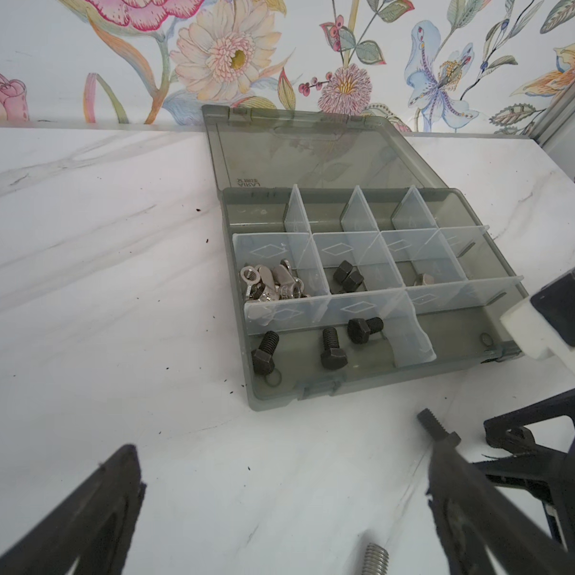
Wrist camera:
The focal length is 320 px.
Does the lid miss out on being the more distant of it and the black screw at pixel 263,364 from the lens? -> no
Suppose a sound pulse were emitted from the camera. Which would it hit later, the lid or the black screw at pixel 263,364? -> the lid
